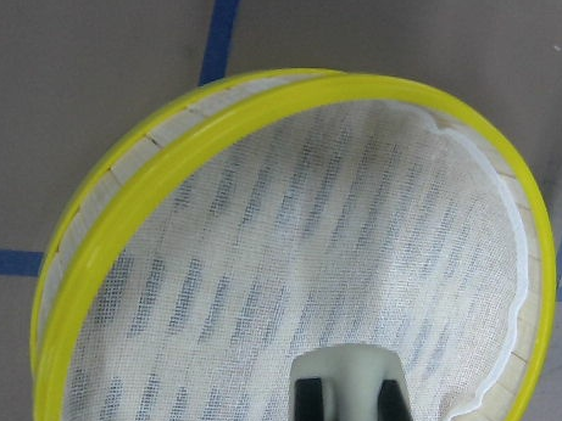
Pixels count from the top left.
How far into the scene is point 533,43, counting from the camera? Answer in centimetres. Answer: ~28.9 centimetres
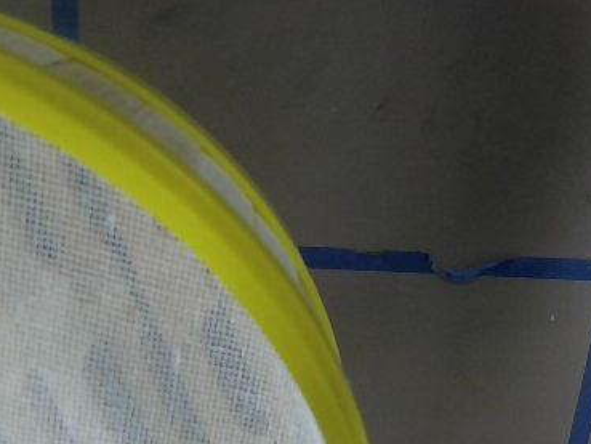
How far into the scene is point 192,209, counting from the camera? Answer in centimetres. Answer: ~11.9 centimetres
